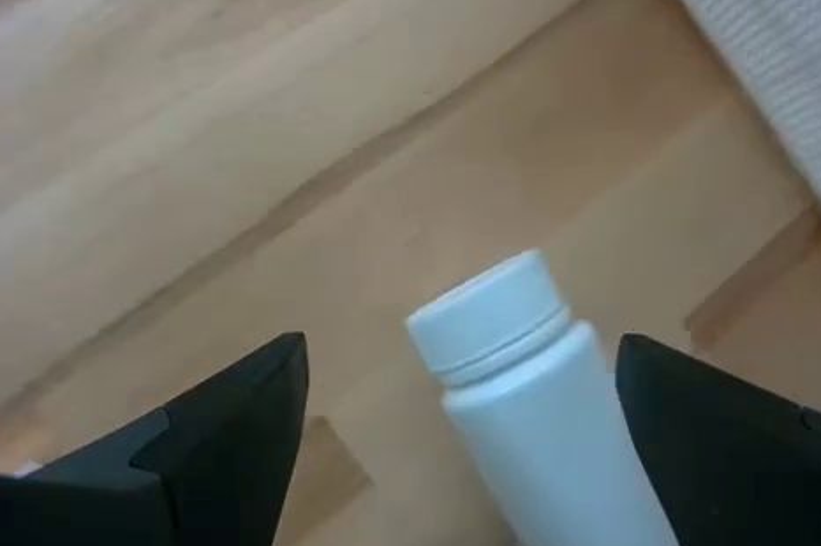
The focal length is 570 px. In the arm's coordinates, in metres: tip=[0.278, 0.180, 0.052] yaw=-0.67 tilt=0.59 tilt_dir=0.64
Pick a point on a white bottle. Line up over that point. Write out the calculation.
White bottle: at (539, 421)
Spot straight below the gripper: (422, 366)
Error right in the picture ≈ 0.021 m
Error up in the picture ≈ -0.013 m
Picture right, in the arm's axes = (cos(yaw), sin(yaw)) = (cos(-0.67), sin(-0.67)) = (0.784, -0.621)
Picture up, in the arm's axes = (-sin(yaw), cos(yaw)) = (0.621, 0.784)
Move = error right × picture right + error up × picture up = 0.021 × (0.784, -0.621) + (-0.013) × (0.621, 0.784) = (0.008, -0.023) m
Target = tip + move = (0.278, 0.180) + (0.008, -0.023) = (0.286, 0.157) m
Distance to move = √(0.008² + (-0.023)²) = 0.024 m
Already lined up (within 0.02 m)? 0.024 ≥ 0.02, so no
